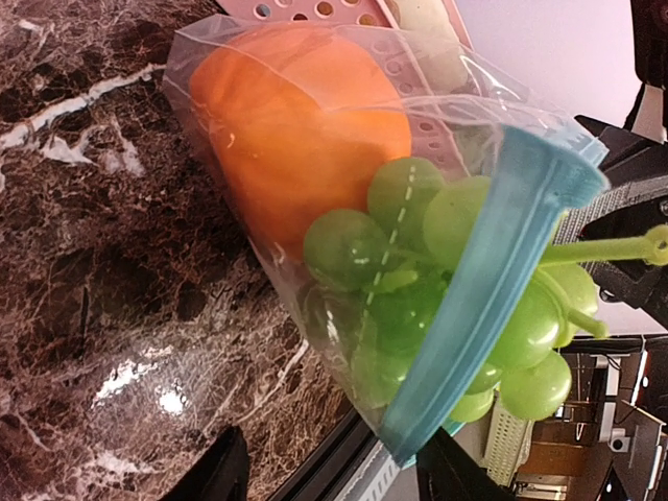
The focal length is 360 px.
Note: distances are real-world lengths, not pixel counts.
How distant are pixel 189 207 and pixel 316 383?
134mm

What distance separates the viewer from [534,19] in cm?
50.1

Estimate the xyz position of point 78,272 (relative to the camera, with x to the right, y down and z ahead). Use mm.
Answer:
(-89, 8, 109)

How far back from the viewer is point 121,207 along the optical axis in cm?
12.4

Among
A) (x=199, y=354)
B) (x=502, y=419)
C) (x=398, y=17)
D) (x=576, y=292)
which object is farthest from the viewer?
(x=502, y=419)

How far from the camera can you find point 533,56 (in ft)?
1.745

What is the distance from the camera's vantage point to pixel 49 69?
9.4 centimetres

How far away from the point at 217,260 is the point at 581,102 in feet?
2.294

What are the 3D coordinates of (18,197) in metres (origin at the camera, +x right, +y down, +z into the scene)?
(-0.104, -0.018, 0.090)

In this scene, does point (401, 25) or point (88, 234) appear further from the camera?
point (401, 25)

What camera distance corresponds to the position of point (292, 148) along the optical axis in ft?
0.285

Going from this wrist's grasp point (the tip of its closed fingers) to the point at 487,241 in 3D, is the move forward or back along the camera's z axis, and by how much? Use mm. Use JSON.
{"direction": "back", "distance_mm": 39}

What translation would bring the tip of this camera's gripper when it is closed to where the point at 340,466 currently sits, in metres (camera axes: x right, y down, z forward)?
(0.010, 0.106, 0.142)

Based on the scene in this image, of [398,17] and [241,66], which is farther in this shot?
[398,17]

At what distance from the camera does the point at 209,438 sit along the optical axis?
14.9 centimetres

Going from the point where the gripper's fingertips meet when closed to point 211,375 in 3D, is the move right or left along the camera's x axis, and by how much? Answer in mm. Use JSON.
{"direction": "left", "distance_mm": 55}

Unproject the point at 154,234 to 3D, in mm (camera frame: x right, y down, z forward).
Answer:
(-70, -7, 136)

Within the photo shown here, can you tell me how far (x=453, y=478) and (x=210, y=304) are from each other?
0.126 m

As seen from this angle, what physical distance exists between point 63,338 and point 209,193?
0.091m

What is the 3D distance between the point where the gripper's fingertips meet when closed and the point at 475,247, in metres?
0.070

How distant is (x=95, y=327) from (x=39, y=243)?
37 millimetres

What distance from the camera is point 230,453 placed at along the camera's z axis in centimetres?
7.8

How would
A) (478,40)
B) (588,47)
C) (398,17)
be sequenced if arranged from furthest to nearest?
(478,40)
(588,47)
(398,17)

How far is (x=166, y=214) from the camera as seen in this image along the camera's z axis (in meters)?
0.140

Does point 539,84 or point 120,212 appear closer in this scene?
point 120,212

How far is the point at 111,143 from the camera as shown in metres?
0.119

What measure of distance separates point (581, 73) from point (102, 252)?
29.69 inches
